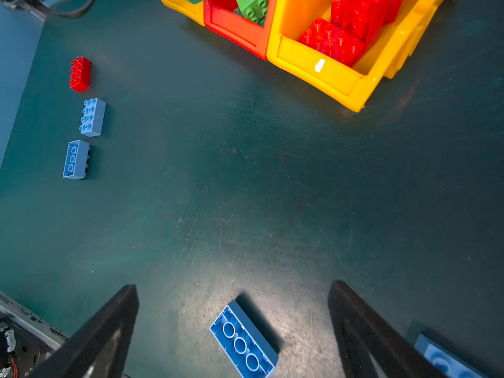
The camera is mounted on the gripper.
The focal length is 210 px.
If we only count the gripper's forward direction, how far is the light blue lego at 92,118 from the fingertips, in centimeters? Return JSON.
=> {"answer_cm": 33.6}
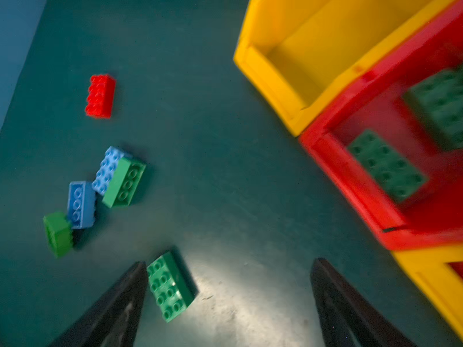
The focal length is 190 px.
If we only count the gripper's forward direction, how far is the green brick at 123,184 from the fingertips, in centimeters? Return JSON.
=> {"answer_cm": 16.9}
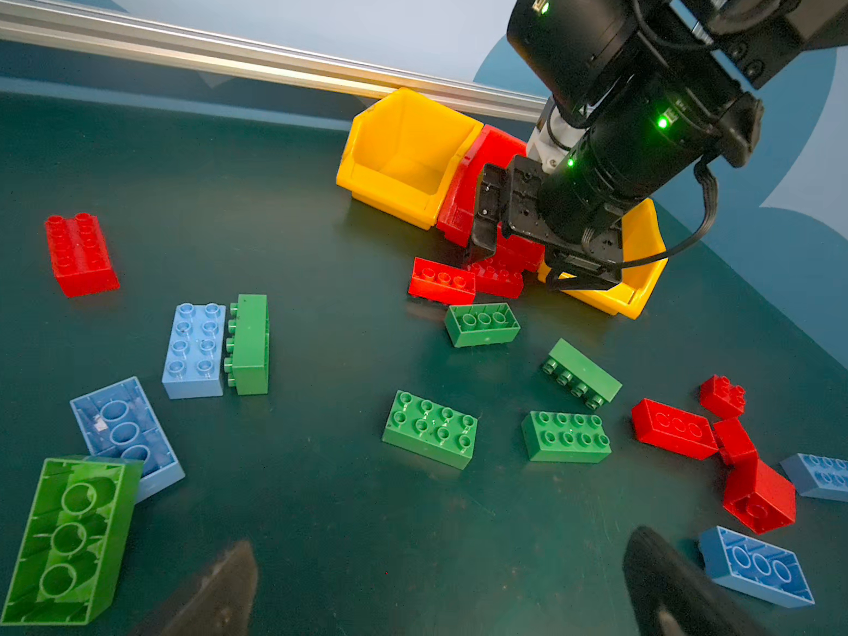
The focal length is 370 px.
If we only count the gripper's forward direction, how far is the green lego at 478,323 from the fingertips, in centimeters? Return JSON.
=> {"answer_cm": 24.3}
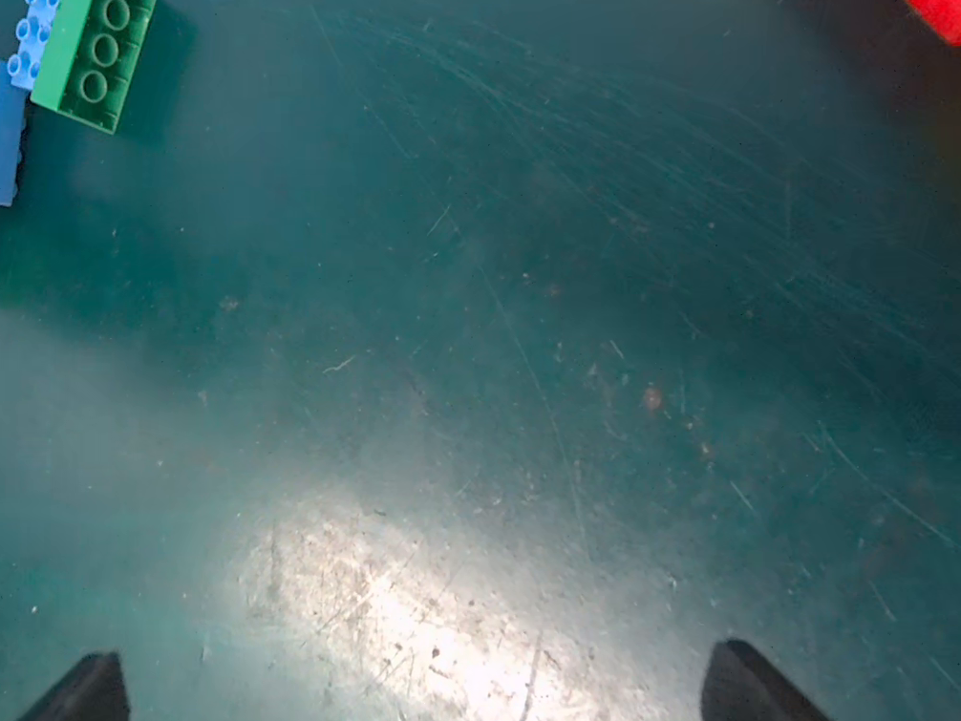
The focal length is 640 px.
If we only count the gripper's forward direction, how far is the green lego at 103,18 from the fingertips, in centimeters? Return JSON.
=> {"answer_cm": 24.8}
